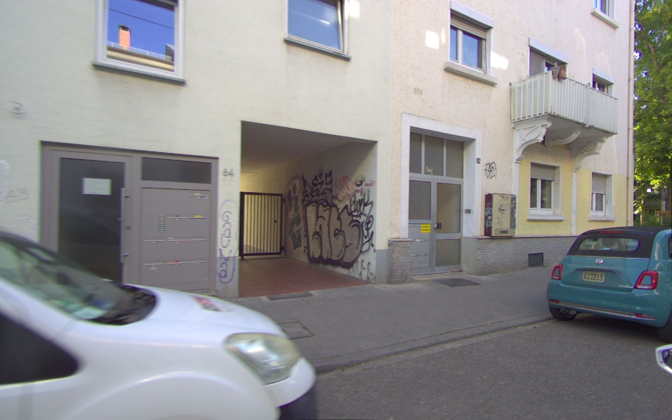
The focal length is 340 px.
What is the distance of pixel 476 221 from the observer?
868 cm

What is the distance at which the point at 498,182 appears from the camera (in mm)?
9094

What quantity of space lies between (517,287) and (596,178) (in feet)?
25.6

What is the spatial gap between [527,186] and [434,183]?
2759 millimetres

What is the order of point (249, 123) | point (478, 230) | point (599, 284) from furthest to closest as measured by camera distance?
point (478, 230), point (249, 123), point (599, 284)

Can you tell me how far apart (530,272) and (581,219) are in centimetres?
440

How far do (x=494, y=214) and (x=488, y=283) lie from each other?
1960 millimetres

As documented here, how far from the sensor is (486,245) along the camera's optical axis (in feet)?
28.4

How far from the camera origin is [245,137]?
7752mm

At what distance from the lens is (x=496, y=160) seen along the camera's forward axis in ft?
29.7

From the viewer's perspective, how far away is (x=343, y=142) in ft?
26.3

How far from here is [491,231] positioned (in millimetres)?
8583

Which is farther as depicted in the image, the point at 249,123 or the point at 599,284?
the point at 249,123

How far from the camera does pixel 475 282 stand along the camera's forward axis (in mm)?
7523

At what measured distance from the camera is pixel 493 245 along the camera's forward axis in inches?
347

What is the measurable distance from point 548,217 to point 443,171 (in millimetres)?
4296

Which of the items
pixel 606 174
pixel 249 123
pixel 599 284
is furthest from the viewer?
pixel 606 174

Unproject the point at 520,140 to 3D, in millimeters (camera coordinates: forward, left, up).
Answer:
(9165, -4844, 1852)

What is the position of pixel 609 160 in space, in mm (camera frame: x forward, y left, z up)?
(12516, -9859, 1828)

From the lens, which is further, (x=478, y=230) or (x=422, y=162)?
(x=422, y=162)

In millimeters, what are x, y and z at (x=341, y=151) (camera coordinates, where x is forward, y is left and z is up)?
(8192, -58, 1386)

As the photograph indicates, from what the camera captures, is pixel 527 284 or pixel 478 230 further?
pixel 478 230

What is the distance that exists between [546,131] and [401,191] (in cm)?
574
